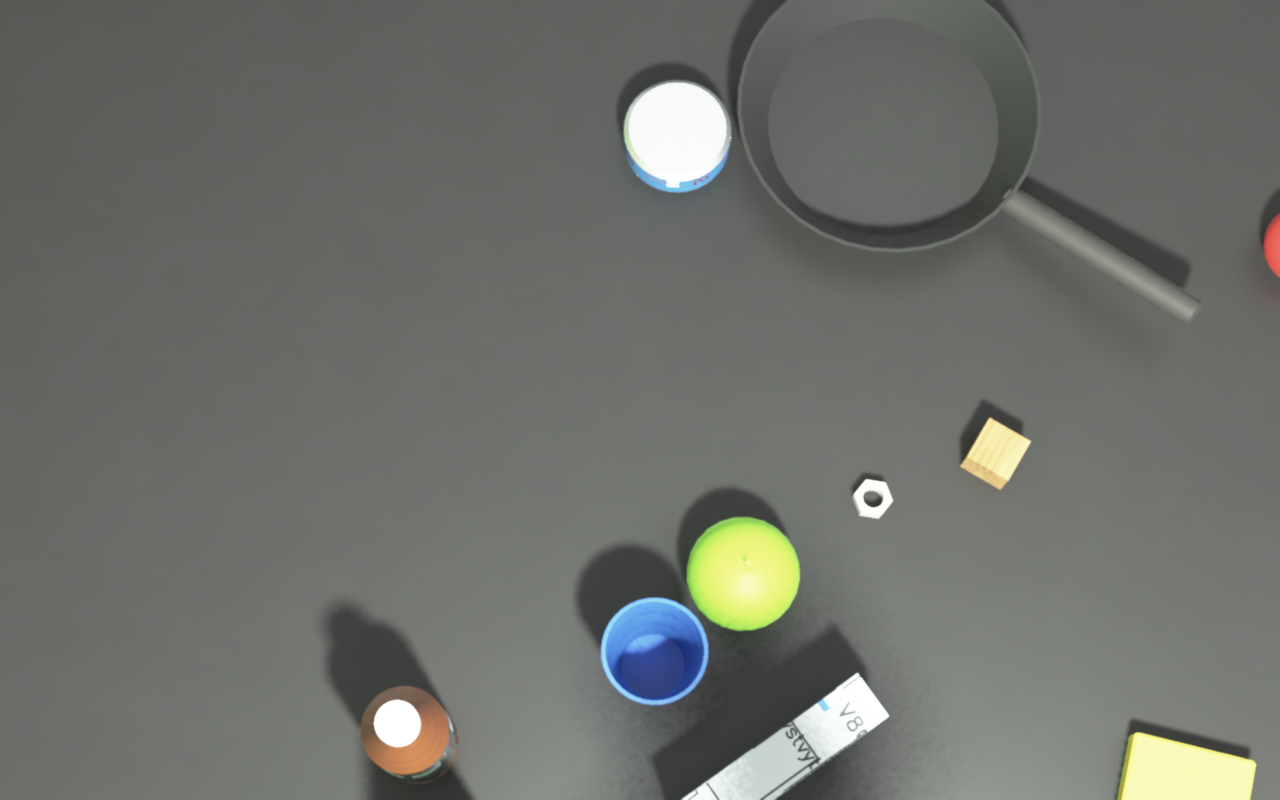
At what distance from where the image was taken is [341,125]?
1.75m

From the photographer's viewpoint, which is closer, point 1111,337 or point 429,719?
point 429,719

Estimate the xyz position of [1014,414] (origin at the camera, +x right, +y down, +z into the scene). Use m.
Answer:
(0.293, 0.011, 1.697)

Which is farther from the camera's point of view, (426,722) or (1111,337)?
(1111,337)

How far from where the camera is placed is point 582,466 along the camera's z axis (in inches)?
66.29

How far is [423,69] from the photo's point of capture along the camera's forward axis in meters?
1.76

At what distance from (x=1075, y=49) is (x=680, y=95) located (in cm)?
33.0

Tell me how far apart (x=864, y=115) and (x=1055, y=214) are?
0.584ft

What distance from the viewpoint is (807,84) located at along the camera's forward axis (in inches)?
69.14

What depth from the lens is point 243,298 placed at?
1713 mm

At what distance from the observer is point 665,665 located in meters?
1.64

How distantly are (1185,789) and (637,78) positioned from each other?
0.70 metres

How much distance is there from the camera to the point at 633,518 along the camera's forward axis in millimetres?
1674

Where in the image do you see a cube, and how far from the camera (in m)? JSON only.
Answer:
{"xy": [995, 453], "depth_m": 1.653}

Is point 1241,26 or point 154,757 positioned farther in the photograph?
point 1241,26

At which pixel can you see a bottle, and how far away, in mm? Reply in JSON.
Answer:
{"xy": [409, 735], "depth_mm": 1470}

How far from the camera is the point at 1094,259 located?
166.9 cm

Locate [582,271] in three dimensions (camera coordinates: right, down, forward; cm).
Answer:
(-4.6, -10.2, 172.1)

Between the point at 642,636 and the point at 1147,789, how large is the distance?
15.38 inches
